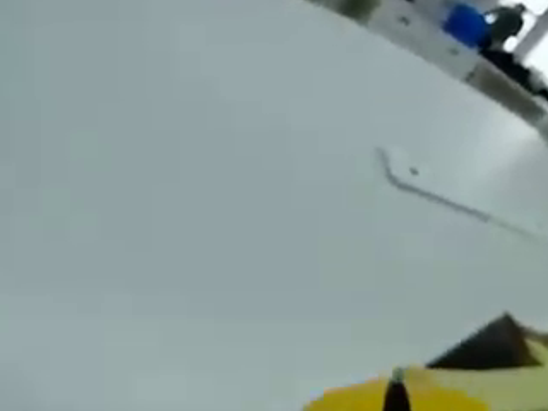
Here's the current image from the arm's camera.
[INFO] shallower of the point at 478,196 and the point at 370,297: point at 370,297
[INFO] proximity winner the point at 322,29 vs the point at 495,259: point at 495,259
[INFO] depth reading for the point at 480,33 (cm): 202.1
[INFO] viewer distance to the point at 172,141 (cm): 23.7
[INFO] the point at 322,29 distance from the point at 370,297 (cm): 53.1
